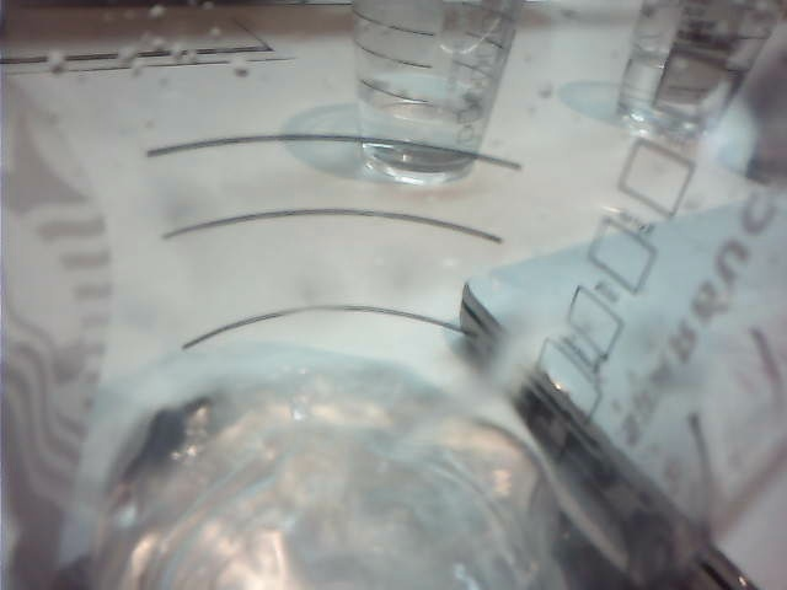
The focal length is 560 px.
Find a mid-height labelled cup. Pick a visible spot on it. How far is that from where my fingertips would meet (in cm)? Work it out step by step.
Where the fingertips would meet: pixel (349, 520), depth: about 9.5 cm
Mid-height labelled cup: pixel (431, 58), depth: about 23.1 cm
Forward = object depth - fingertip depth = 23.1 - 9.5 = 13.6 cm
Right of the fingertips: about 2.0 cm
Down from the fingertips: about -13.6 cm
Distance = sqrt(forward^2 + right^2 + down^2) = sqrt(13.6^2 + 2.0^2 + (-13.6)^2) = 19.3 cm
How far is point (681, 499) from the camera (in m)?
0.120
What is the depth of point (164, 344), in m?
0.168
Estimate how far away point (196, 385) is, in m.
0.155
